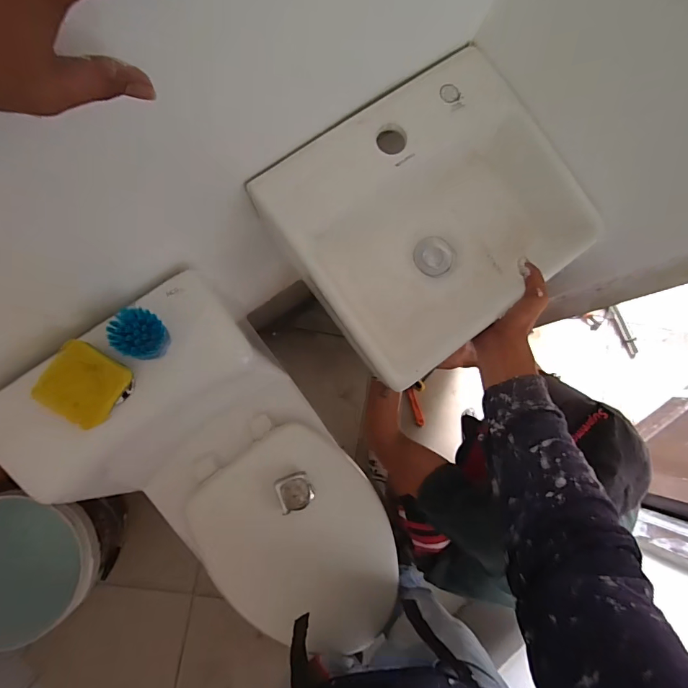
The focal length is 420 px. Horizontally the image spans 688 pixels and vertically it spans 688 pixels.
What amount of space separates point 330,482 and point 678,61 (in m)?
0.816

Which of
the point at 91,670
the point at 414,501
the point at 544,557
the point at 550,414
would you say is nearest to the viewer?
the point at 544,557

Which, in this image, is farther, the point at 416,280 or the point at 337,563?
the point at 337,563

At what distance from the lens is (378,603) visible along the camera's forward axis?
2.754ft

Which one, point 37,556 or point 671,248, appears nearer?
point 671,248

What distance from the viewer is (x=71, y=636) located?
114.1cm

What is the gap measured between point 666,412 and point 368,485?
3.612ft

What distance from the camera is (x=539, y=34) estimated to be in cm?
59.6

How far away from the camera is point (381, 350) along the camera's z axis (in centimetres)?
50.1

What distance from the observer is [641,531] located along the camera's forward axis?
1.011 metres

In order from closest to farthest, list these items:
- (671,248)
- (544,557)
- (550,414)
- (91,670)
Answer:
(544,557)
(550,414)
(671,248)
(91,670)

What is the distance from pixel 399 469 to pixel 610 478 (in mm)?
351

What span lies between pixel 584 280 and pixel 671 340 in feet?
3.676

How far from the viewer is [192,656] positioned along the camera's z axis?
117.5cm

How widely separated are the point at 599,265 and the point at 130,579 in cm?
135.0

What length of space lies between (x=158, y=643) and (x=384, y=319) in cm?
121.0

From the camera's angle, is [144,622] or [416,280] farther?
[144,622]

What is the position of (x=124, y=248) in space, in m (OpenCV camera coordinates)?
(-0.271, -0.118, 0.521)

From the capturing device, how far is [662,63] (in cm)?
49.6

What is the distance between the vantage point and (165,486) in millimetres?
797

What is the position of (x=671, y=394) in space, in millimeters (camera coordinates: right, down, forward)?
(1104, 171, 1421)

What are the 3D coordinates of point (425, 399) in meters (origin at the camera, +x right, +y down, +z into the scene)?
(0.250, 0.169, 1.290)

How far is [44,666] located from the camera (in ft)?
3.611
